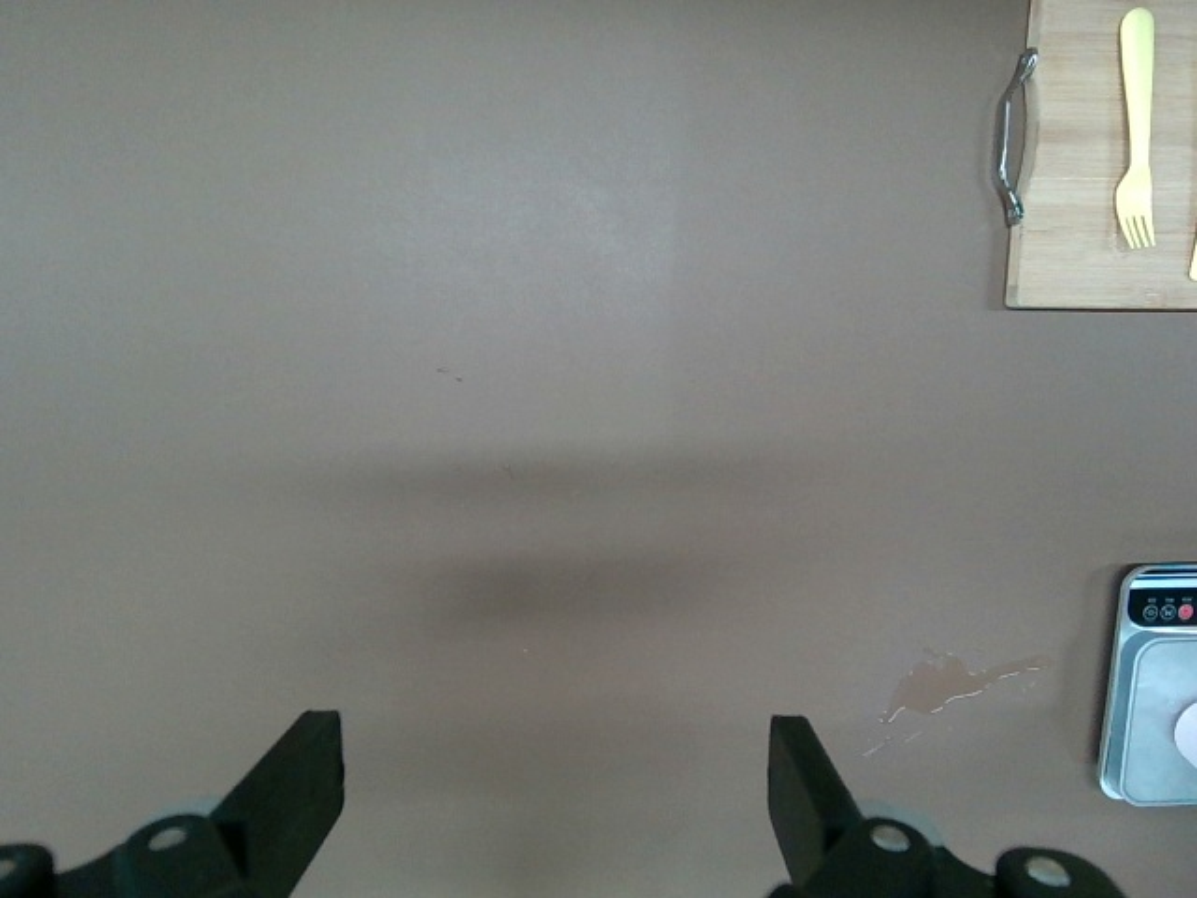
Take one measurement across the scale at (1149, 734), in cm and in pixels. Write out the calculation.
Actual span ≈ 20.0 cm
Opposite edges: (1147, 565), (1147, 805)
Span in pixels = 805 − 565 = 240 px
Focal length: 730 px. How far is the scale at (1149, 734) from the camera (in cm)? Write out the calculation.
Distance from the camera = focal length × actual span / span in pixels = 730 × 20.0 / 240 = 60.8 cm
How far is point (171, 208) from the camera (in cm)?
48.9
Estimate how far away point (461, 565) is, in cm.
54.8
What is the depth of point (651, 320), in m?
0.522
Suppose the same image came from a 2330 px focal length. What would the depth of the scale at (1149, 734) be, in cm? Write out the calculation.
Distance from the camera = focal length × actual span / span in pixels = 2330 × 20.0 / 240 = 194.2 cm
